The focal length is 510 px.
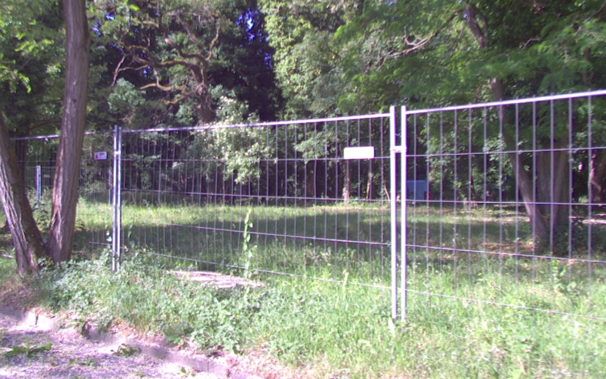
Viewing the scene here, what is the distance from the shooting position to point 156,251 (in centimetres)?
859

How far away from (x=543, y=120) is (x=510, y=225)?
6527 mm

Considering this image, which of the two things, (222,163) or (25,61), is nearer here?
(25,61)

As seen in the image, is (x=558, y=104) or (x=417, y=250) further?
(x=417, y=250)

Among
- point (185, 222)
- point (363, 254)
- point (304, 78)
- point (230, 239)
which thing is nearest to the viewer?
point (363, 254)

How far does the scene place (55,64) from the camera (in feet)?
31.1

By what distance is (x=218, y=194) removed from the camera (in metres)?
29.4

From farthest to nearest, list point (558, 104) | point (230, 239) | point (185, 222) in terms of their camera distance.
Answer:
point (185, 222) → point (230, 239) → point (558, 104)

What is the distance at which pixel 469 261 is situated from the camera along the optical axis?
332 inches

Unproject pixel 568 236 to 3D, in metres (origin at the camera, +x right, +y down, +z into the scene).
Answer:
(4.41, 0.76, 9.24)

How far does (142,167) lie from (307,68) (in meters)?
15.5

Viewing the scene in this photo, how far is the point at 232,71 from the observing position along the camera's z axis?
1219 inches

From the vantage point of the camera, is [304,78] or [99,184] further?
[99,184]

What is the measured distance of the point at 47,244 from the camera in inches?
236

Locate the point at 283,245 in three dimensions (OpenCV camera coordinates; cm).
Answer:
(-36, 97, 899)

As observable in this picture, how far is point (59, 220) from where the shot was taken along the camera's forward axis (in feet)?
19.5

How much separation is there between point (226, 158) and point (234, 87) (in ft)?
32.8

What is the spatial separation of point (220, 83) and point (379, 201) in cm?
1502

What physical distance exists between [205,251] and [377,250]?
3052 mm

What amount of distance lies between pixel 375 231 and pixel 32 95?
27.6ft

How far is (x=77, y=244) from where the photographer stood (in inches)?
249

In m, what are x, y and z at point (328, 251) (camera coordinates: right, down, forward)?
(0.41, 1.05, 9.12)

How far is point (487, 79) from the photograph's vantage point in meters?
7.08
